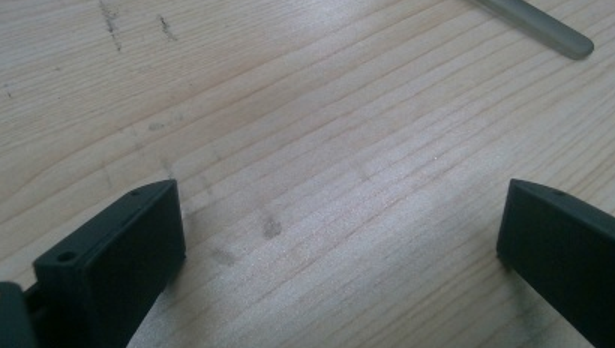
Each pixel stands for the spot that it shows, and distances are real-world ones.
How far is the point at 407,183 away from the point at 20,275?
0.123m

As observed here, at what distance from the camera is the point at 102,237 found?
2.37 inches

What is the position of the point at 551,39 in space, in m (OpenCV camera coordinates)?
(0.102, -0.056, 0.136)

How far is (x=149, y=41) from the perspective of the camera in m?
0.137

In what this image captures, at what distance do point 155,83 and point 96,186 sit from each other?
46 mm

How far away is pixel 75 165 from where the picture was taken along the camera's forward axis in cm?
11.2

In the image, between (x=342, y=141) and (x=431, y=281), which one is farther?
(x=342, y=141)

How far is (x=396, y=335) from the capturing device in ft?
0.295

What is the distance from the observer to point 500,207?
4.18 inches

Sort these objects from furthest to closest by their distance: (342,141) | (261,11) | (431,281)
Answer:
(261,11) → (342,141) → (431,281)

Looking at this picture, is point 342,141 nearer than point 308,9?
Yes

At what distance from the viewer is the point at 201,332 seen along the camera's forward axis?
0.090 m

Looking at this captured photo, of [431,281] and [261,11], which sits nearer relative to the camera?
[431,281]

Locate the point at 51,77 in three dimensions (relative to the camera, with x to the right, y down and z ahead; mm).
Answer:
(-102, -39, 129)

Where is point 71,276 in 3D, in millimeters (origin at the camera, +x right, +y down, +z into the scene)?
(-39, 17, 54)

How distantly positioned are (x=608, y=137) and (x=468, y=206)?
62 mm

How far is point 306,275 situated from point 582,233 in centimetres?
6.6

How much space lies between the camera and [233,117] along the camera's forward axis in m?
0.121

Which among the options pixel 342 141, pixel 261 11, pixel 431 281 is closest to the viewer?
pixel 431 281

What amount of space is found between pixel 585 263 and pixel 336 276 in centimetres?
5.8

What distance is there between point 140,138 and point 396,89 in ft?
0.321

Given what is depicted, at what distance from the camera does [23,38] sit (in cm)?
13.7

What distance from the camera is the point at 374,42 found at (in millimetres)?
138
